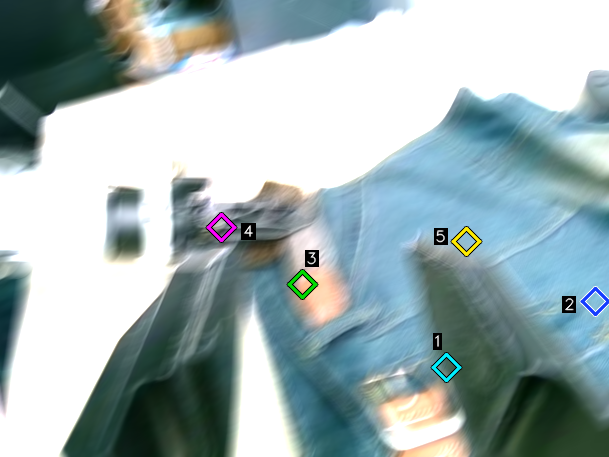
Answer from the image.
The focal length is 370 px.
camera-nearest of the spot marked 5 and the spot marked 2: spot marked 2
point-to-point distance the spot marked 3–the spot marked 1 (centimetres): 17.2
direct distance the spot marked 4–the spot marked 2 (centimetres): 24.0
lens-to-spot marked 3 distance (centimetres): 25.0
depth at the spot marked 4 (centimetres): 24.5
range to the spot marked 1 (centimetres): 8.2
